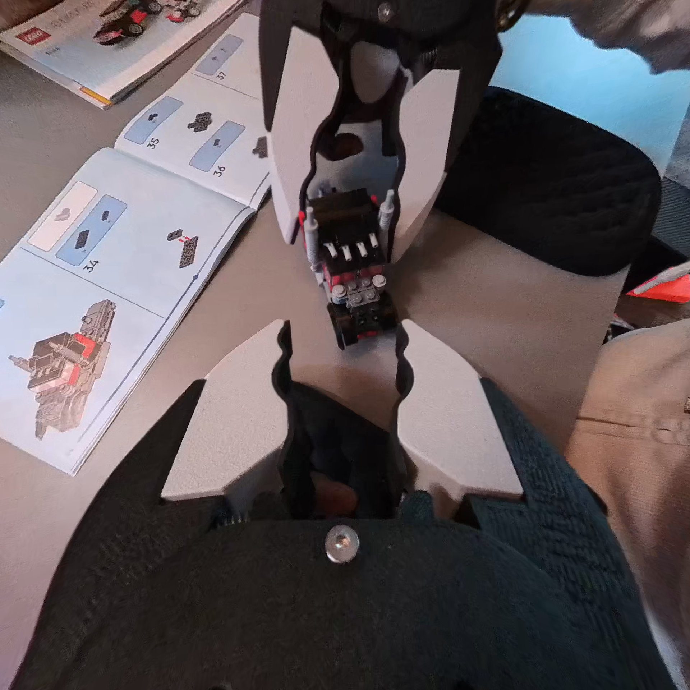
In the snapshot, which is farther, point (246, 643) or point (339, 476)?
point (339, 476)

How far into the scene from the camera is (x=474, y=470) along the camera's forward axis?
6.5cm

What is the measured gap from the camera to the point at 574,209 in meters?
0.201

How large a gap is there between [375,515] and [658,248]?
0.426 m

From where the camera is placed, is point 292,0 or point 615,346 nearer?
point 292,0

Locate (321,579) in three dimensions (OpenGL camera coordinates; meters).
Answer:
(-0.004, -0.037, -0.045)

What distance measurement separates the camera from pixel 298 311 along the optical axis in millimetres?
192

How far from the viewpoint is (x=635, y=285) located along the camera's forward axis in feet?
1.242

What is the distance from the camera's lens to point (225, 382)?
0.090 meters

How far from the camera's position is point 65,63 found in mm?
244

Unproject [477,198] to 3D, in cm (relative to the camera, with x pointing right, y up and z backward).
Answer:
(9.3, 10.3, -20.4)

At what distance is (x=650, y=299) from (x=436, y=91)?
1.371 meters

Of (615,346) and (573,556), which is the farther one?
(615,346)

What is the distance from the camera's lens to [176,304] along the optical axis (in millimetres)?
188

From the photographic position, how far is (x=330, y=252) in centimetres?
15.3

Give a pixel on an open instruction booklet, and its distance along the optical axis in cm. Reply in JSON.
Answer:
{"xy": [123, 261], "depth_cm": 19.6}

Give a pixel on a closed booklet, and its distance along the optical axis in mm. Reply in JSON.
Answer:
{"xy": [112, 41], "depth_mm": 256}

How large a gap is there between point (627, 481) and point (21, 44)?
543 millimetres

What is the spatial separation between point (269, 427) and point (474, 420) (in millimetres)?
54
